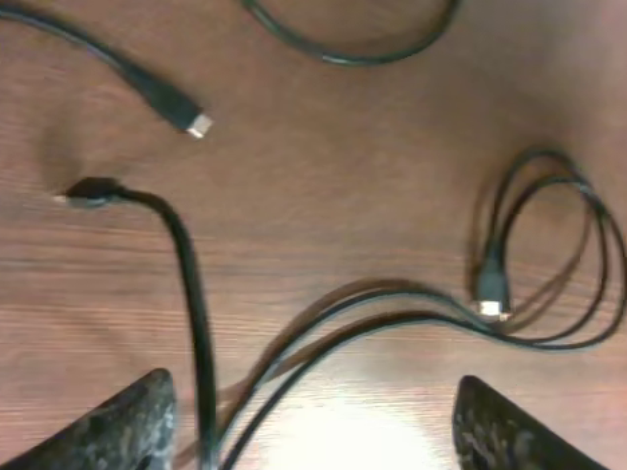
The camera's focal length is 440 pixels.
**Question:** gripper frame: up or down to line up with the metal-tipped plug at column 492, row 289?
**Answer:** Move down.

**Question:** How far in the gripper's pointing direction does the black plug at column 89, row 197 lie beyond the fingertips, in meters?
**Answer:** 0.117 meters along the approach axis.

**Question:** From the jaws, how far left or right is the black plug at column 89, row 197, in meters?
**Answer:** For the black plug at column 89, row 197: 0.108 meters left.

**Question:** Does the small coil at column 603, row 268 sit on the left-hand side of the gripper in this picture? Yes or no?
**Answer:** No.

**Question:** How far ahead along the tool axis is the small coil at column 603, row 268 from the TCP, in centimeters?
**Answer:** Around 26.2 centimeters forward.

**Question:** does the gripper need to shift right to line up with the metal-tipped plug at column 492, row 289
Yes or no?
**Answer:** Yes.

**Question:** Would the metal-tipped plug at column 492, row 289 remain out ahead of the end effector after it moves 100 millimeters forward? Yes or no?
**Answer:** Yes.

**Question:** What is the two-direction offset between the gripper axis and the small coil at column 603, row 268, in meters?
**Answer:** It's 0.247 meters right and 0.117 meters down in the gripper's frame.

